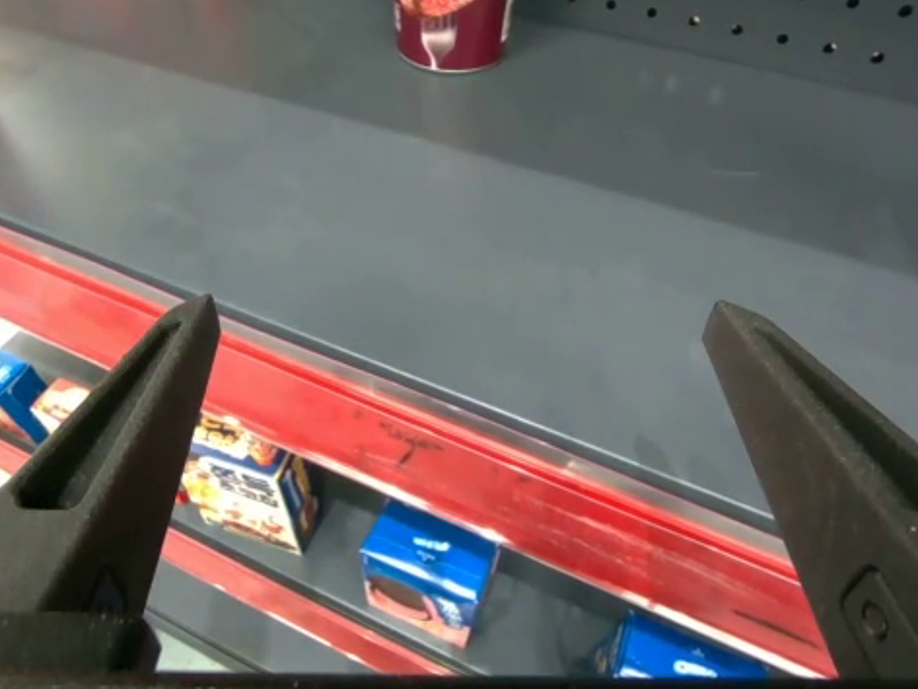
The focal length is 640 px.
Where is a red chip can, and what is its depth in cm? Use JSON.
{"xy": [452, 20], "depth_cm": 36.5}
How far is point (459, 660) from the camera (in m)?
0.55
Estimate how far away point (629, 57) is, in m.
0.41
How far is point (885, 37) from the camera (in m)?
0.35
